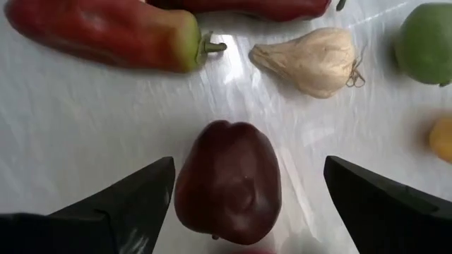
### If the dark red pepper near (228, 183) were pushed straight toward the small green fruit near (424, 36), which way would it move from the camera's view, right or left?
Right.

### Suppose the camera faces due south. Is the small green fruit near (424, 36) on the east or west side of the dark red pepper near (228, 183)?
West.

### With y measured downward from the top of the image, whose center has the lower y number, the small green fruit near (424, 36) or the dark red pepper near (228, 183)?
The small green fruit.

